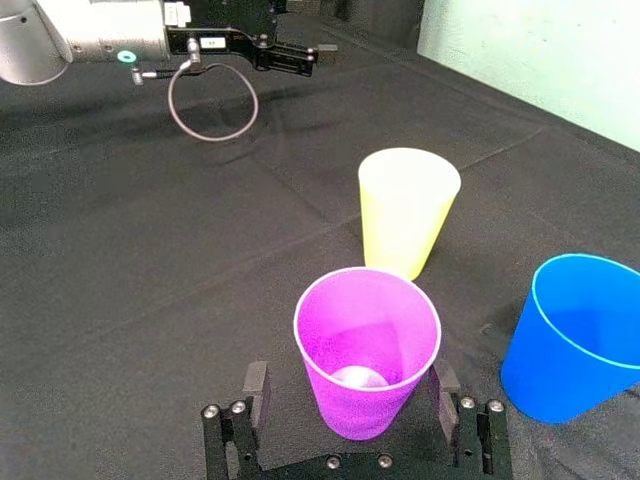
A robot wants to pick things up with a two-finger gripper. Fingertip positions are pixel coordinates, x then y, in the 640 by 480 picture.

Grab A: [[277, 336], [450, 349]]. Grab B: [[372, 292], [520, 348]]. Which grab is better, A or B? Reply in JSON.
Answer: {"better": "A", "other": "finger_hits_object"}

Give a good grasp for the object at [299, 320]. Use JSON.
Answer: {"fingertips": [[276, 334], [453, 363]]}

